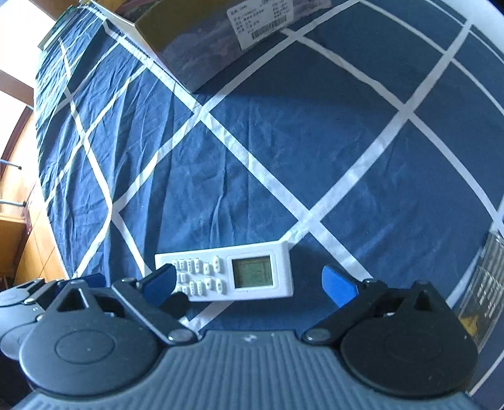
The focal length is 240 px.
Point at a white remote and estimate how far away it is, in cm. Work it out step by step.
Position in the image: (256, 271)
Endpoints: (221, 247), (227, 300)
Apparent span = sqrt((227 - 221)^2 + (300 - 247)^2) = 53 px
Actual span: about 4.2 cm
Depth = focal length * actual span / apparent span = 240 * 4.2 / 53 = 19.0 cm
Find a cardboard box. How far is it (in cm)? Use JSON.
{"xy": [189, 37], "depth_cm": 17.1}
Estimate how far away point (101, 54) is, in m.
0.315
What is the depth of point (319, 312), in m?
0.175
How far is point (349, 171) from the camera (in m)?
0.185
